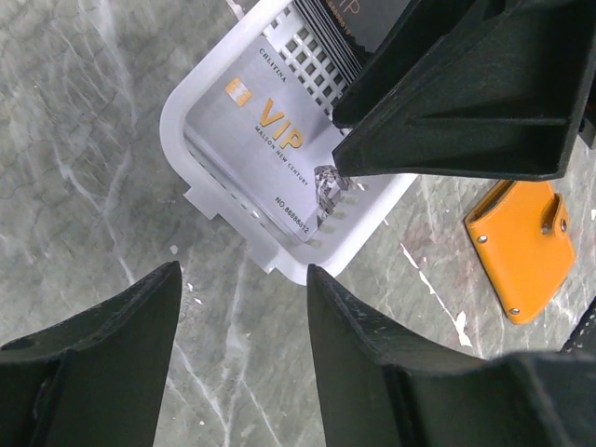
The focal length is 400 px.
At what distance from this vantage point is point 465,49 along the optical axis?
0.426 feet

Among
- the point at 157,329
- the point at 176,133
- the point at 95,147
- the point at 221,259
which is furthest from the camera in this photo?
the point at 221,259

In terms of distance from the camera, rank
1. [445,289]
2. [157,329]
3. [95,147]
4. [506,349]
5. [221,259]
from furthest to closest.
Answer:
[506,349], [445,289], [221,259], [95,147], [157,329]

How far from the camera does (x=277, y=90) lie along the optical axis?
0.186 metres

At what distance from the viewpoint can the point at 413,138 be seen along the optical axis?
0.159 meters

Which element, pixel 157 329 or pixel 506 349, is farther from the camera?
pixel 506 349

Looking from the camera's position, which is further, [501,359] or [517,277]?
[517,277]

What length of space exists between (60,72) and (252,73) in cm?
8.0

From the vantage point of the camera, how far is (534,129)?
0.152m

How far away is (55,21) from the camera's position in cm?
15.1

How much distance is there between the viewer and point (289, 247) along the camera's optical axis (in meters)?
0.196

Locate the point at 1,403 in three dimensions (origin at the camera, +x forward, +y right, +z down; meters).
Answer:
(0.047, -0.037, 0.023)

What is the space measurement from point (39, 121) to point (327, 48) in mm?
136

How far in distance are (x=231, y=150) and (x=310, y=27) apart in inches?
2.91

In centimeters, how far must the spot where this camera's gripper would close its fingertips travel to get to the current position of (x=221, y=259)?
5.6

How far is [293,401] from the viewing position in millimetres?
236

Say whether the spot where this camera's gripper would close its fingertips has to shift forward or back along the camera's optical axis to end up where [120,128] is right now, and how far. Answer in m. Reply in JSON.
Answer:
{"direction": "forward", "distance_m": 0.021}

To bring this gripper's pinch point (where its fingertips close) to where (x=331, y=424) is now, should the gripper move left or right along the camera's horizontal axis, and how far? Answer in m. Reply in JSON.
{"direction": "right", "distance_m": 0.029}

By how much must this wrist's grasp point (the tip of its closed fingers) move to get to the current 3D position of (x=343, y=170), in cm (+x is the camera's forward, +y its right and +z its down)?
(2.5, 3.9, -4.1)

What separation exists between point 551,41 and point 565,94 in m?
0.017

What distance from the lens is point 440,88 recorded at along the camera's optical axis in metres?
0.144

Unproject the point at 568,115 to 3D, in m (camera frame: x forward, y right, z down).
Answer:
(0.135, 0.085, -0.034)

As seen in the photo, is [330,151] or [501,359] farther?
[330,151]

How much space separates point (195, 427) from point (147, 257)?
0.316ft

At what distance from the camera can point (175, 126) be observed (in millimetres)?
141

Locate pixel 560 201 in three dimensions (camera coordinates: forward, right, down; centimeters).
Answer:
(31.7, 19.4, -1.6)

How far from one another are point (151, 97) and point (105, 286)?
0.286 feet
